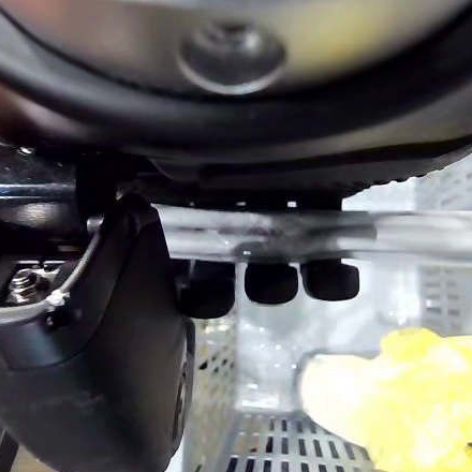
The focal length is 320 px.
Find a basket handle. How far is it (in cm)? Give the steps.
Location: (414, 234)
Opposite edges: (349, 257), (350, 211)
Size in pixels = √((350 − 349)² + (257 − 211)²) = 46 px
Actual size ≈ 1.4 cm
Depth = focal length × actual size ÷ size in pixels = 320 × 1.4 ÷ 46 = 9.7 cm
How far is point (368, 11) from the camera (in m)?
0.042
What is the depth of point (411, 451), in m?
0.232
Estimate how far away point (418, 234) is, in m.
0.093
